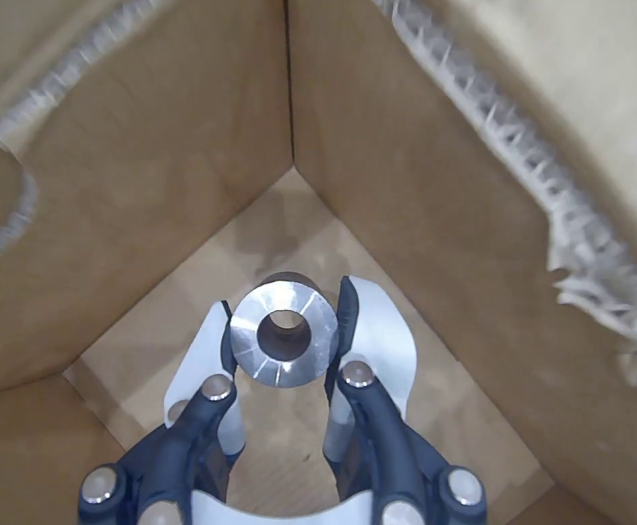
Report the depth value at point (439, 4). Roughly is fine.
7 cm
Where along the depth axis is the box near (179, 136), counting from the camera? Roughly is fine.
12 cm
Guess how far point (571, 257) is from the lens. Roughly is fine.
8 cm
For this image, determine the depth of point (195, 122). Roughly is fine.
12 cm
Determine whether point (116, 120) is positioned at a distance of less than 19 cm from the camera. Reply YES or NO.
YES
